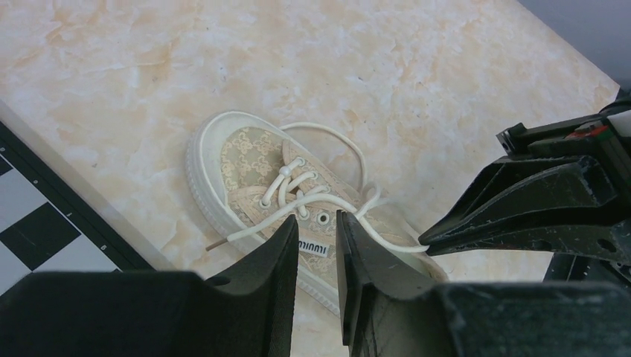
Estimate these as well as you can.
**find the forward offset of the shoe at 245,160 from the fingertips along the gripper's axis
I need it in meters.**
0.100 m

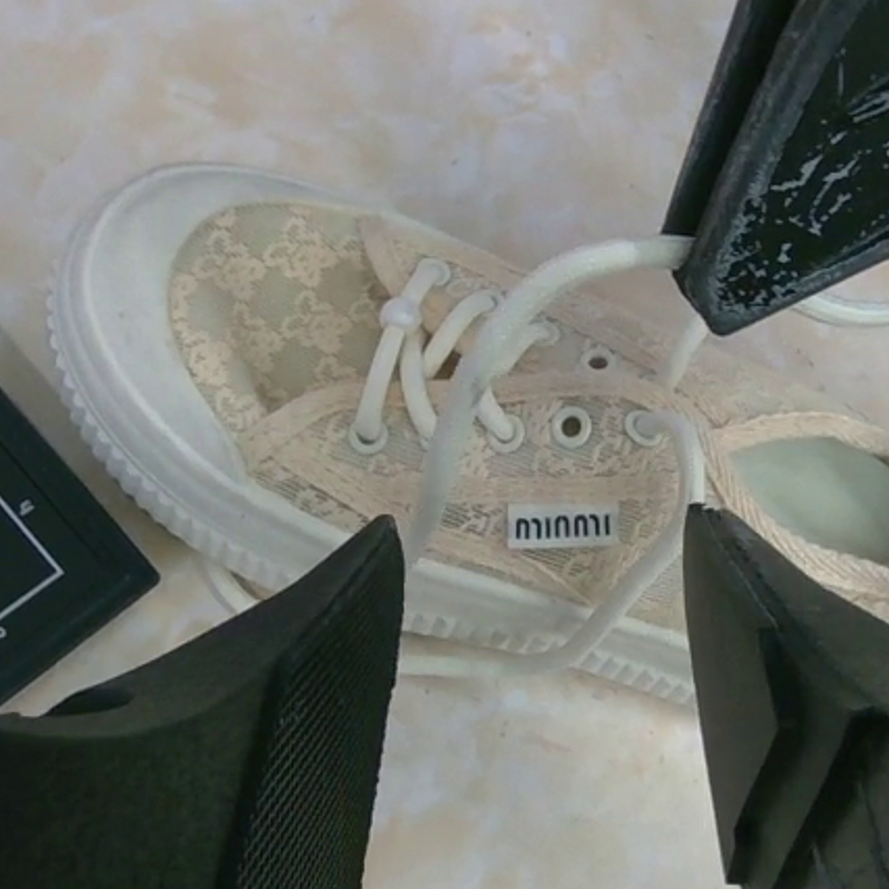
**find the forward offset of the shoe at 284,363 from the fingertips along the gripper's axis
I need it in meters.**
0.070 m

